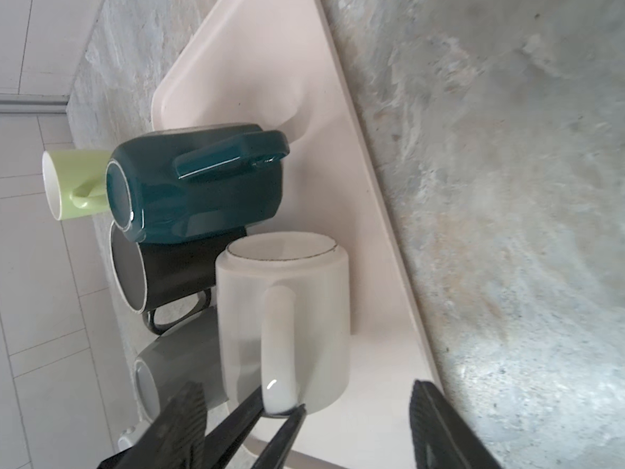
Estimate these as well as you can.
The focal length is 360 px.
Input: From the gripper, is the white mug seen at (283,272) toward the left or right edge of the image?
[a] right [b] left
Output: b
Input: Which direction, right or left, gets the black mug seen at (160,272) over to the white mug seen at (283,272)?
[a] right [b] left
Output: a
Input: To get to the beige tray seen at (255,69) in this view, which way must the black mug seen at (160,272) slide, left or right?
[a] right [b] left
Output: a
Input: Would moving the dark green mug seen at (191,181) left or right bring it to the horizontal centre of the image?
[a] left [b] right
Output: b
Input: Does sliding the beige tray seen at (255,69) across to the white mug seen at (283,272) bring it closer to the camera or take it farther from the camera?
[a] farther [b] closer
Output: b
